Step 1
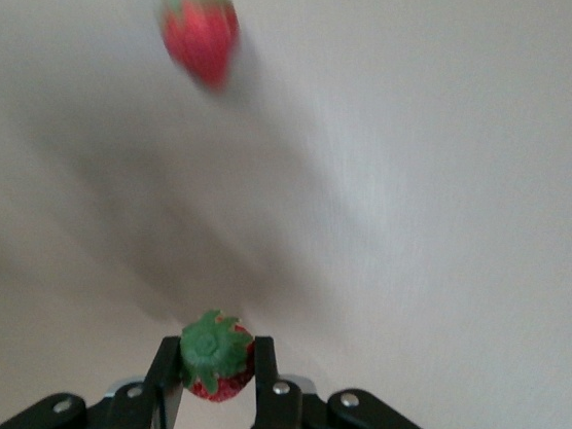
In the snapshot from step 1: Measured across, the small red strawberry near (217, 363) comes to 25 millimeters.
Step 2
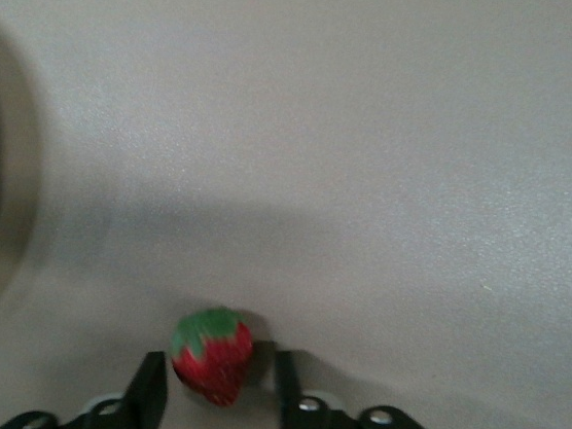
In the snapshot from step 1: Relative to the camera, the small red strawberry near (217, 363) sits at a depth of 138 millimeters.
